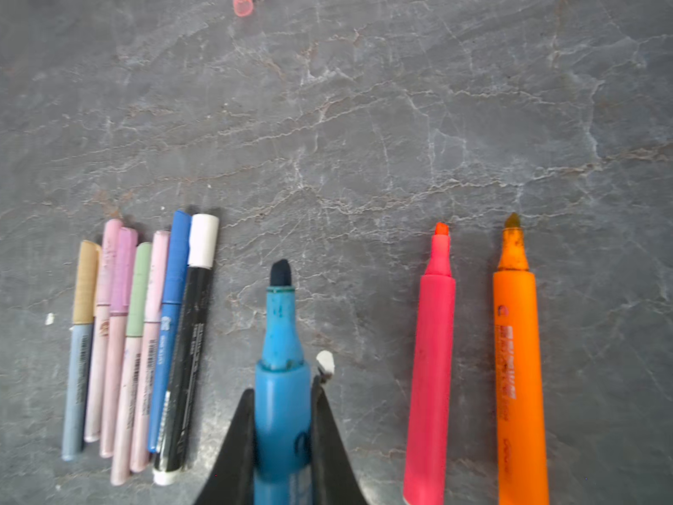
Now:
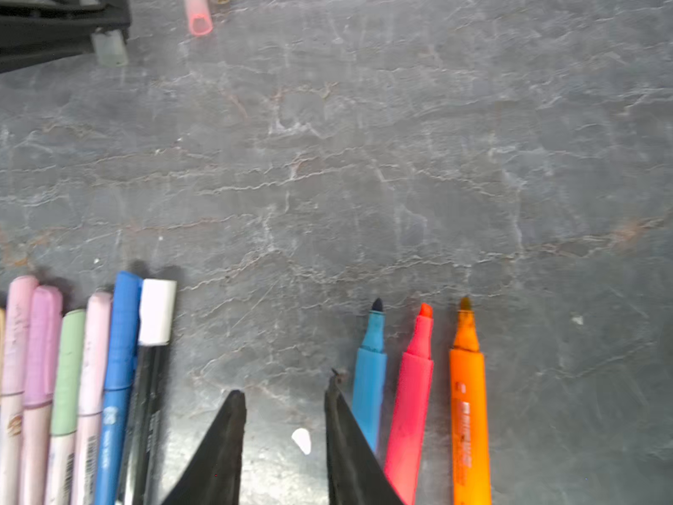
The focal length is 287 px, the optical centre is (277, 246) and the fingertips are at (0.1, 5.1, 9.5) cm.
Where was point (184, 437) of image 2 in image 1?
[223, 350]
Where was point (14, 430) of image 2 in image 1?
[104, 332]
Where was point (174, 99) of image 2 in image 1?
[222, 72]
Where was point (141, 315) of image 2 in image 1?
[190, 244]
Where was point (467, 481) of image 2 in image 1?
[511, 416]
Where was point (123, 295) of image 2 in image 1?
[177, 229]
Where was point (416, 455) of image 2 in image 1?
[442, 381]
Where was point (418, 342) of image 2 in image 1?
[435, 260]
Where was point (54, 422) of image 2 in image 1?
[128, 327]
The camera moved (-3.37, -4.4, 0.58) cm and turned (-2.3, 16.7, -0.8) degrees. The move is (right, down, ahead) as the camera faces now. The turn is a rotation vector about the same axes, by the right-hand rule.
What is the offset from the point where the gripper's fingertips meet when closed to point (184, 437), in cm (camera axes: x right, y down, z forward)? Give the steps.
Match in image 1: (223, 350)
Lens distortion: small
Corrected for the turn = (223, 350) rotated by (2.3, -16.7, 0.8) degrees = (128, 346)
Parallax in y = 346 − 437 = -91 px
Pixels from centre = 346 − 246 = 100 px
Depth = (focal length × move down − pixels from centre × move ahead) / parallax = (287 × (-4.4) − 100 × 0.58) / (-91) = (-1262.8 − 58) / (-91) = -1320.8 / (-91) = 14.5 cm
Right of the camera ≈ -4.8 cm
Down from the camera ≈ 9.0 cm
From the fingertips = (right, down, depth) − fingertips = (-4.8, 9.0, 14.5) − (0.1, 5.1, 9.5) = (-4.9, 3.9, 5.0) cm
Would closing now pinch that exact spot? no
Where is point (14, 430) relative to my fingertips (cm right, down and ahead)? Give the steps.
Match in image 1: (104, 332)
Lens distortion: small
Corrected for the turn = (104, 332) rotated by (2.3, -16.7, 0.8) degrees = (-37, 337)
Parallax in y = 337 − 430 = -93 px
Pixels from centre = 337 − 246 = 91 px
Depth = (focal length × move down − pixels from centre × move ahead) / parallax = (287 × (-4.4) − 91 × 0.58) / (-93) = (-1262.8 − 52.78) / (-93) = -1315.58 / (-93) = 14.1 cm
Right of the camera ≈ -13.0 cm
Down from the camera ≈ 8.5 cm
From the fingertips = (right, down, depth) − fingertips = (-13.0, 8.5, 14.1) − (0.1, 5.1, 9.5) = (-13.1, 3.4, 4.6) cm
Would closing now pinch that exact spot? no
